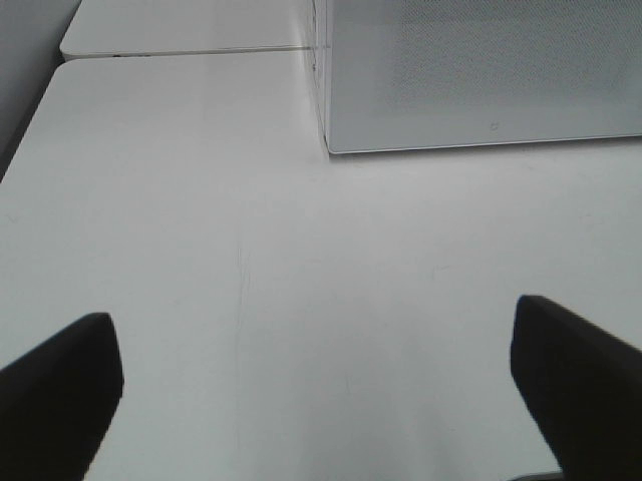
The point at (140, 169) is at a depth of 53.9 centimeters.
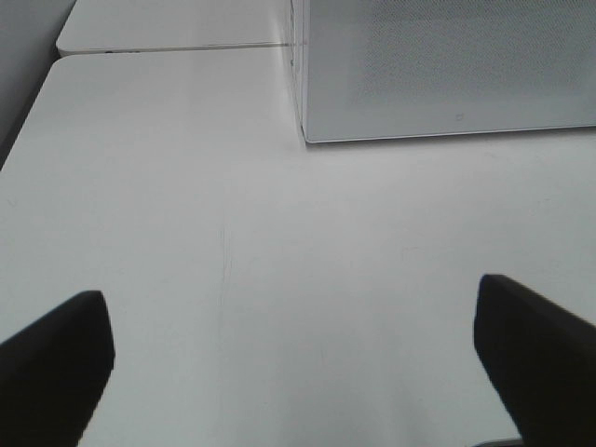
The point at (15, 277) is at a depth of 42.9 centimeters.
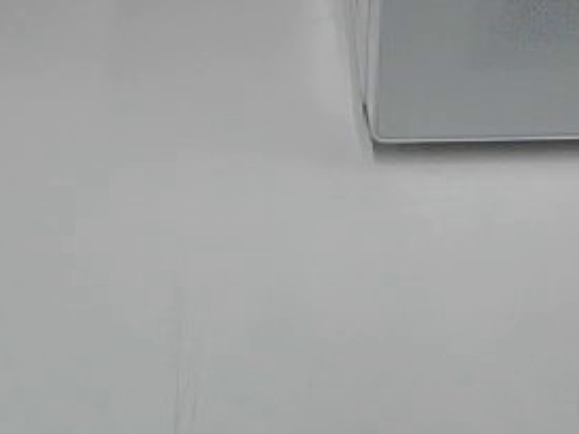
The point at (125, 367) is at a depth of 44.8 centimeters.
